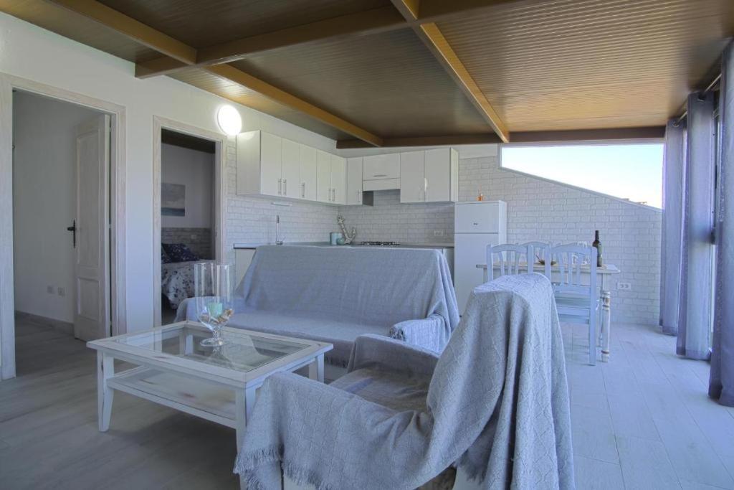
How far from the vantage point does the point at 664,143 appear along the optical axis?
5.07 metres

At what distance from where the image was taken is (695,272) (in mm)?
3635

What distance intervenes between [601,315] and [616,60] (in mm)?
2156

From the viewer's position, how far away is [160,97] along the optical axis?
4.20 meters

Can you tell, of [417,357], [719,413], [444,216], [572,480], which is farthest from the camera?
[444,216]

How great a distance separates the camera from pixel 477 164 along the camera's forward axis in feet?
20.2

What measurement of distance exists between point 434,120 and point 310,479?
479cm

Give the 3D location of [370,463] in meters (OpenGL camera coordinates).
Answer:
(0.01, -0.63, -1.22)

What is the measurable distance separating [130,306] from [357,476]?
3.46 metres

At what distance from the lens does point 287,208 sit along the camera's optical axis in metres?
6.02

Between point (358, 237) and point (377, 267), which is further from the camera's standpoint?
point (358, 237)

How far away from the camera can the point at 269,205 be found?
5660 mm

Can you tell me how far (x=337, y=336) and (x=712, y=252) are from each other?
3505 mm

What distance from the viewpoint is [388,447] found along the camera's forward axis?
119 cm

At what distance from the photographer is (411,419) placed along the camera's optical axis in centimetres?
124

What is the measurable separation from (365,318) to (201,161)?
5410 mm

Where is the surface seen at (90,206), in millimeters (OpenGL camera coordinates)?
(-2604, 358, -4020)

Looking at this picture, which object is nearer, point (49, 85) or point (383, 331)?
point (383, 331)

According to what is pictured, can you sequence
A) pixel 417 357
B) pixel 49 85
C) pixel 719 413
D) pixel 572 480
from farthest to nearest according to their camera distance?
pixel 49 85 > pixel 719 413 > pixel 417 357 > pixel 572 480

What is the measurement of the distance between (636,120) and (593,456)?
14.1ft

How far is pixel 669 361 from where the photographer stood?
12.1ft

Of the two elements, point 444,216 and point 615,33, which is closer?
point 615,33

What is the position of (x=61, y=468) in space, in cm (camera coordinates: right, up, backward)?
(-138, -101, -192)
